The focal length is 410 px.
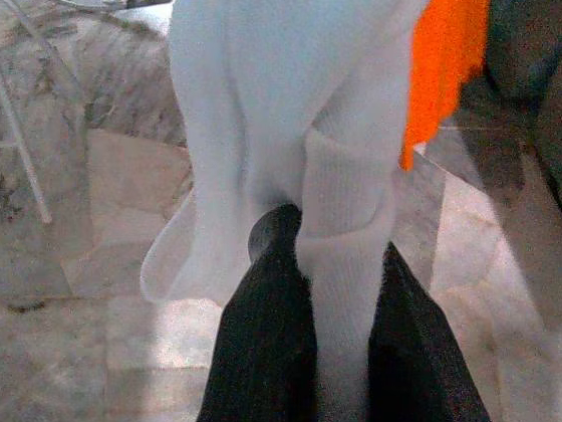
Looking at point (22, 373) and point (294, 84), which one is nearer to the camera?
point (294, 84)

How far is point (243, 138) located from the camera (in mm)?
84

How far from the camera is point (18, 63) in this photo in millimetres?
1229

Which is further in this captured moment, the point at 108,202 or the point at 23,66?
the point at 23,66

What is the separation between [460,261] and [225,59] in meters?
0.827

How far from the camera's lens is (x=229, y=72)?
2.97 inches

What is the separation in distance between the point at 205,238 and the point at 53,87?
1261mm

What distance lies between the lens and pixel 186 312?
778 millimetres

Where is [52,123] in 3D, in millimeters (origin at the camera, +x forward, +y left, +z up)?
(1076, 601, 231)

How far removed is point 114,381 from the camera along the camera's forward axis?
2.354 feet

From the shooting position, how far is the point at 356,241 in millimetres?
61

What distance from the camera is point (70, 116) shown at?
3.567 ft

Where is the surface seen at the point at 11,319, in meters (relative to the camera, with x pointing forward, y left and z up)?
(0.796, 0.526, -0.211)

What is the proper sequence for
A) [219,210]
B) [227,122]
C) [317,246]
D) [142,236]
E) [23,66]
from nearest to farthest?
[317,246] → [227,122] → [219,210] → [142,236] → [23,66]

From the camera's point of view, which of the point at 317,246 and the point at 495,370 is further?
the point at 495,370

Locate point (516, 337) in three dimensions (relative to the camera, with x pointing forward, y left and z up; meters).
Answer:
(0.730, -0.429, -0.229)

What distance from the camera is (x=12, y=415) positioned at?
2.285ft

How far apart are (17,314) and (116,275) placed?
0.200 metres

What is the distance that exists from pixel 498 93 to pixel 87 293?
42.18 inches

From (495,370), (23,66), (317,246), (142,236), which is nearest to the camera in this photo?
(317,246)

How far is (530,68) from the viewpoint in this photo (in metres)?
0.876

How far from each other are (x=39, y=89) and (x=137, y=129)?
360mm

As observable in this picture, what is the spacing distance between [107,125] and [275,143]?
110.5 cm
